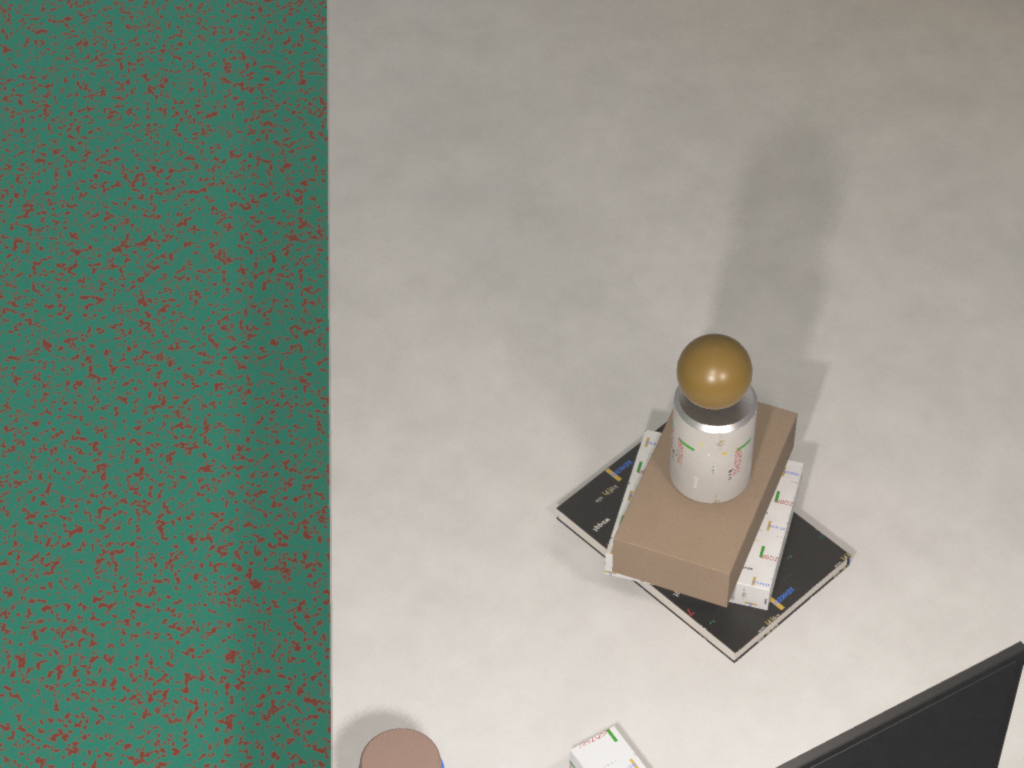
camera to the ball at (x=714, y=371) distance pls
Use metres. Number only.
2.27

Give the depth of the can at (x=712, y=448) relative to the camera. Use metres. Number only.
2.32

Which one is closer up, the box at (x=699, y=532) or the spot at (x=535, y=222)?
box at (x=699, y=532)

How far into the scene is the spot at (x=680, y=575), counting from the camera, in metres? Number only.
2.37

From where the camera sits, does the spot at (x=399, y=741) lie nearer than the spot at (x=183, y=110)? (Y/N)
Y

Work out how far the spot at (x=518, y=81) is from the camera's viewpoint. Use metres. Number only.
2.89

Quick one: depth of the spot at (x=214, y=733), in metres? Number only.
3.14

How far from the camera would you say the spot at (x=762, y=494) is, in metres? Number only.
2.40

